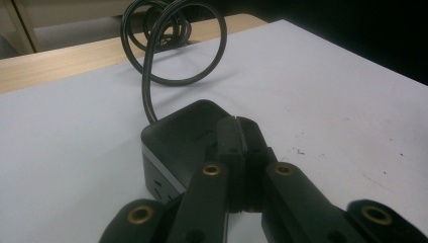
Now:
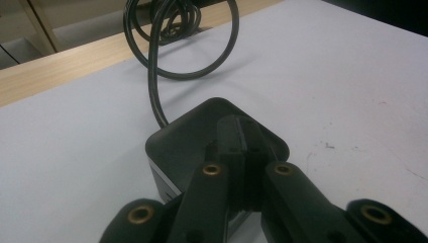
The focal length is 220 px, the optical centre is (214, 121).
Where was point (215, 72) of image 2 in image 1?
[202, 81]
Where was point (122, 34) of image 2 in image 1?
[115, 39]
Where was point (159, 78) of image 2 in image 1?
[151, 82]
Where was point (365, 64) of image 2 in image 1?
[334, 85]
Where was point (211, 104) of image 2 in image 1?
[200, 105]
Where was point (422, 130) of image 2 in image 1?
[376, 143]
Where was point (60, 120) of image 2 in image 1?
[50, 114]
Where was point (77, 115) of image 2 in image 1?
[68, 110]
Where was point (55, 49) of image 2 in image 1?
[34, 49]
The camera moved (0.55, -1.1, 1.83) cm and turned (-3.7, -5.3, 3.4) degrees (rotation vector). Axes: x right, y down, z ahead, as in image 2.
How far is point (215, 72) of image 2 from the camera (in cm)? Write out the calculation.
Match in image 1: (202, 81)
Lens distortion: small
Without the rotation = (202, 81) rotated by (3.7, 5.3, -3.4) degrees = (220, 66)
Disparity in y = 66 − 72 = -6 px, too small to triangulate
Depth by eye ≈ 25.1 cm
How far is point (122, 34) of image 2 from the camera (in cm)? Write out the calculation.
Match in image 1: (115, 39)
Lens distortion: small
Without the rotation = (115, 39) rotated by (3.7, 5.3, -3.4) degrees = (131, 31)
Disparity in x = 131 − 122 = 9 px, too small to triangulate
Depth by eye ≈ 32.9 cm
